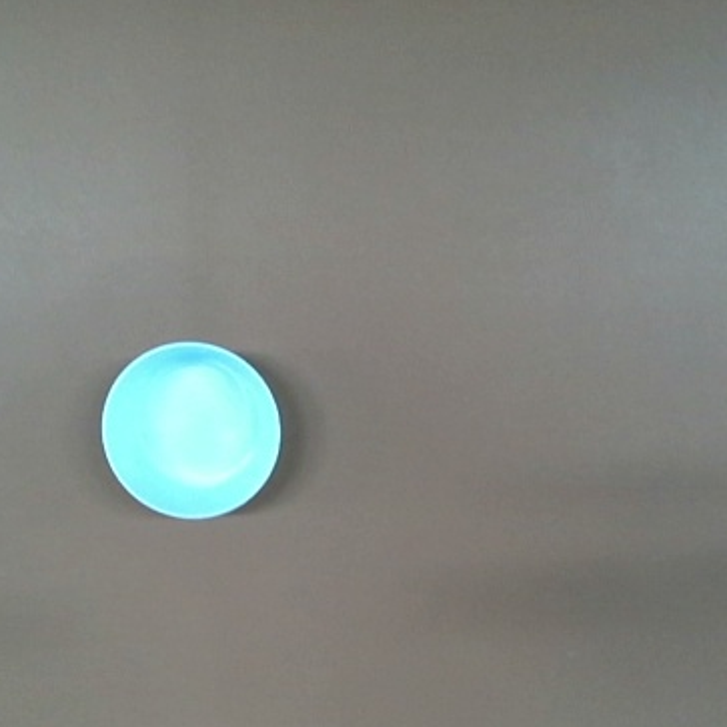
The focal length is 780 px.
need width of the blue bowl
Answer:
12.3cm.
